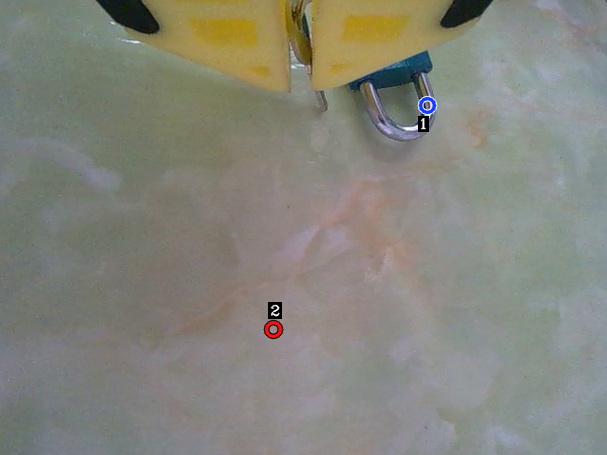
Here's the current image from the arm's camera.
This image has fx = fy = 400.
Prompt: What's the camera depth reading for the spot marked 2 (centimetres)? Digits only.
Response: 9.5

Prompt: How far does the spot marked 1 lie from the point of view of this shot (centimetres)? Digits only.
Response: 11.2

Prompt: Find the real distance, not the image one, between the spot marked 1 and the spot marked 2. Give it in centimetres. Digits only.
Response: 7.5

